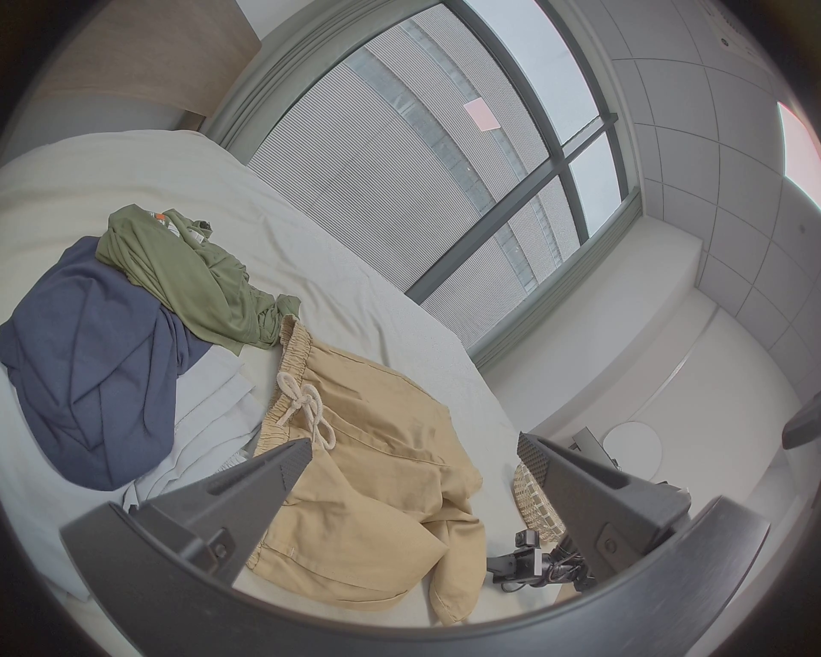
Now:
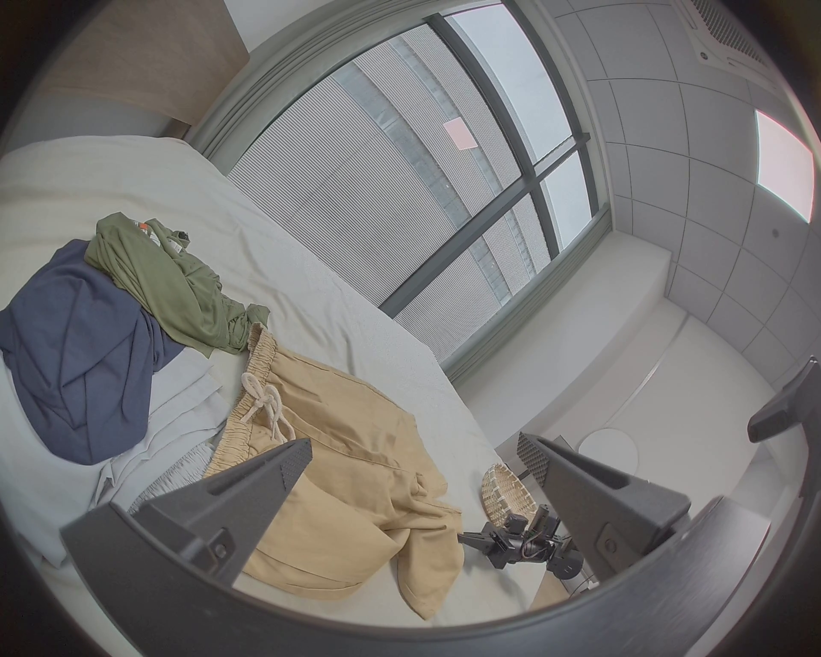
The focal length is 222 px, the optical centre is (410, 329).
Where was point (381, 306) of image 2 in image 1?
[407, 293]
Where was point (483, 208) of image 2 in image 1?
[509, 193]
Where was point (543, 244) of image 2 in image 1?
[571, 228]
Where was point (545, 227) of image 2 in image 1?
[574, 211]
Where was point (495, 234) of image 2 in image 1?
[520, 219]
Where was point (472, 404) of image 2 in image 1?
[499, 394]
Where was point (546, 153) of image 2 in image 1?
[573, 134]
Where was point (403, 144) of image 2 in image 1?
[424, 127]
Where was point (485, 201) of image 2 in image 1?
[509, 185]
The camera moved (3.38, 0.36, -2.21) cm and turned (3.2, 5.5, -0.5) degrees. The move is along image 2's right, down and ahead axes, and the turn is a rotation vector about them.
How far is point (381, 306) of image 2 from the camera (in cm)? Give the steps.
Same point in image 1: (407, 293)
Lens distortion: small
Corrected for the turn = (407, 293) rotated by (-3.2, -5.5, 0.5) degrees = (386, 305)
Shift in x = 386 − 381 = 5 px, too small to triangulate
Depth by eye ≈ 174.2 cm
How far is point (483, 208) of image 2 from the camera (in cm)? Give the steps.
Same point in image 1: (509, 193)
Lens distortion: too large to triangulate
Depth by eye ≈ 159.2 cm
